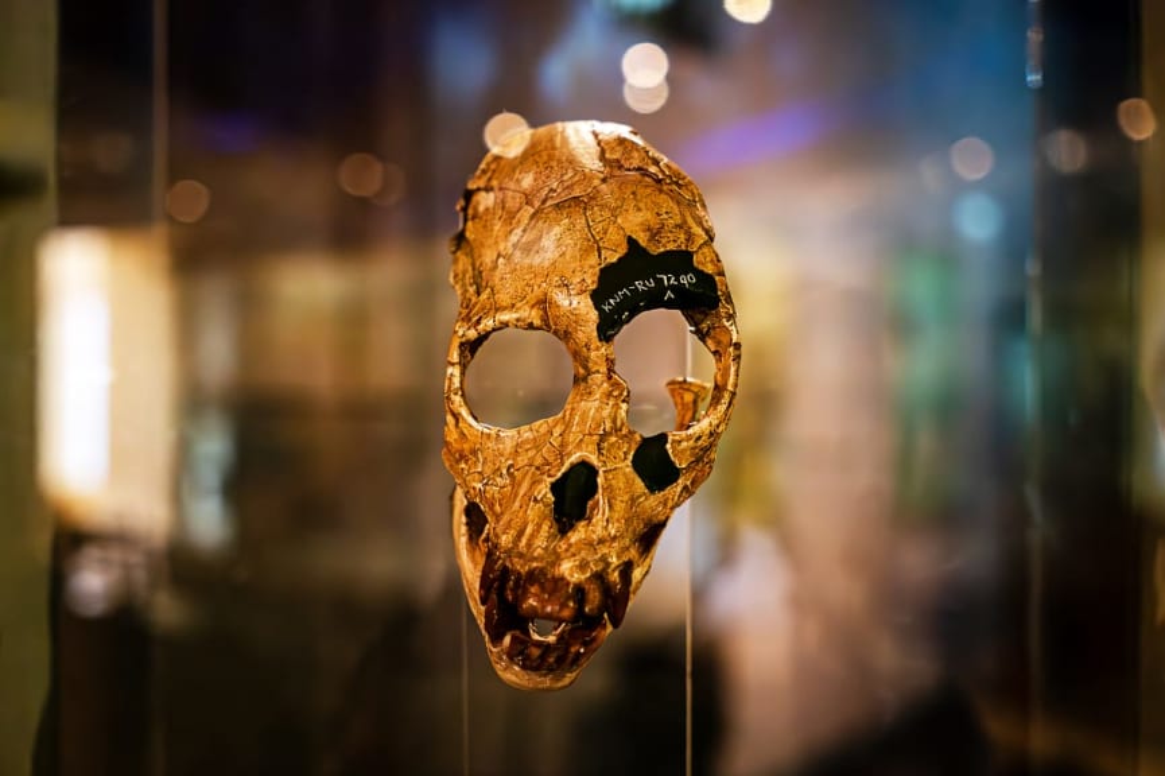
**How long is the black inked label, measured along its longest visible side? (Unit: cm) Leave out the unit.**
2.4

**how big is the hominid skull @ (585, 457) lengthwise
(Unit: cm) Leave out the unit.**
11.3

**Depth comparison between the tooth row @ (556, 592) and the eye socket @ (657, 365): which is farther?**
eye socket

